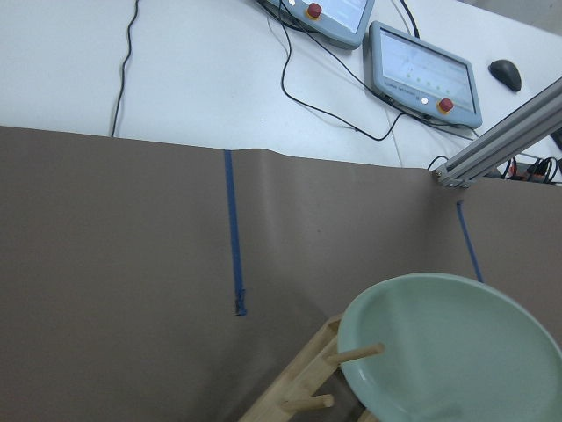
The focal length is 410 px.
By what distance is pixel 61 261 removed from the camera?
408 mm

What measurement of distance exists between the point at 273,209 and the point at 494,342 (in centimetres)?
29.5

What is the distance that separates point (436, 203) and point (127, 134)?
1.633 ft

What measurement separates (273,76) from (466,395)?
0.635m

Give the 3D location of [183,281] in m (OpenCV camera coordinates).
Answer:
(-0.107, 0.075, 0.450)

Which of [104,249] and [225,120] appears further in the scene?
[225,120]

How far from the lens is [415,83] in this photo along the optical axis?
92.8 centimetres

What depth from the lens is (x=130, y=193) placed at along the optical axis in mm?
468

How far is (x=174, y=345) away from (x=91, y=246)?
0.134 m

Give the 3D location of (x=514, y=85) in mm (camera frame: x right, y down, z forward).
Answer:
(647, -355, 1133)

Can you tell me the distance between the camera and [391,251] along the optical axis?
58.8 cm

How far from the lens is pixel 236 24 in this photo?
80.5 centimetres

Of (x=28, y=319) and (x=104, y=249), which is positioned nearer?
(x=28, y=319)

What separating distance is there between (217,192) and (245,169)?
0.182ft

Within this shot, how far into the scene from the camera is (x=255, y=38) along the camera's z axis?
2.666 ft

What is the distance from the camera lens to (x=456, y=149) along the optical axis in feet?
3.041

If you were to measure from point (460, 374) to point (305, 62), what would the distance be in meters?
0.677

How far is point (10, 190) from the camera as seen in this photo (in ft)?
1.368

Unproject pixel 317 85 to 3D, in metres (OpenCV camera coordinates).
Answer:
(0.073, -0.261, 0.835)

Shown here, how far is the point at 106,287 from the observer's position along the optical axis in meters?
0.415

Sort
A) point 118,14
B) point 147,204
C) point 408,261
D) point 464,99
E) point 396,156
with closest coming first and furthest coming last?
point 147,204, point 408,261, point 118,14, point 396,156, point 464,99

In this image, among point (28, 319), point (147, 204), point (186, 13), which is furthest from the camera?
point (186, 13)

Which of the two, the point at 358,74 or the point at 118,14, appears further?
the point at 358,74
